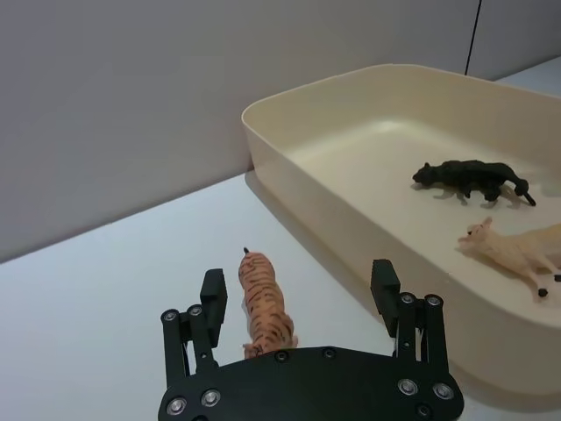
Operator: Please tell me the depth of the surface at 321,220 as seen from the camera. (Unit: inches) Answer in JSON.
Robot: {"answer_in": 11.1}
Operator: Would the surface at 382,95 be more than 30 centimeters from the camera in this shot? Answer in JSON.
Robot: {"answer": true}
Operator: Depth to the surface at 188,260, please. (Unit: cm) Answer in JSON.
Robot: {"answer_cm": 30.3}
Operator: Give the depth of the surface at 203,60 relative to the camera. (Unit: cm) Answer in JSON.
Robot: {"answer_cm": 32.3}
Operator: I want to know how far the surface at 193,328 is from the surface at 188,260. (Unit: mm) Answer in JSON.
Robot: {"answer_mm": 161}
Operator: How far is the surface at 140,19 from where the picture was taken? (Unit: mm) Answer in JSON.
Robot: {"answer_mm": 279}
